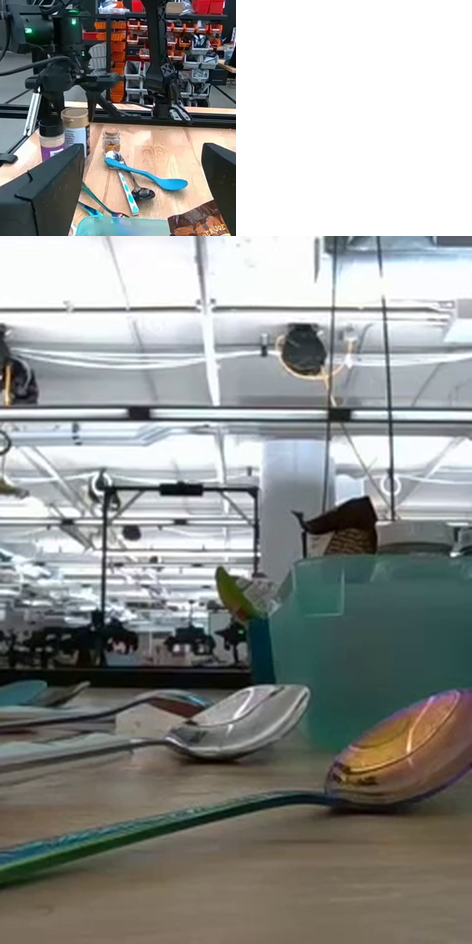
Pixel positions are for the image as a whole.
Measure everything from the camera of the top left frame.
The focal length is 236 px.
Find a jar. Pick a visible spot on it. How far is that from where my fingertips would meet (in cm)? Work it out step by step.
Where the fingertips would meet: pixel (142, 152), depth ~ 10.9 cm
Jar: pixel (77, 132), depth ~ 45.7 cm
Ahead = object depth - fingertip depth = 45.7 - 10.9 = 34.8 cm
Right of the fingertips ~ -9.3 cm
Down from the fingertips ~ 2.2 cm
Total distance = sqrt(ahead**2 + right**2 + down**2) = sqrt(34.8**2 + (-9.3)**2 + 2.2**2) = 36.1 cm
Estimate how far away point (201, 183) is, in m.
0.453
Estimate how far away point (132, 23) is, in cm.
230.3
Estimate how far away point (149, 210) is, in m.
0.382
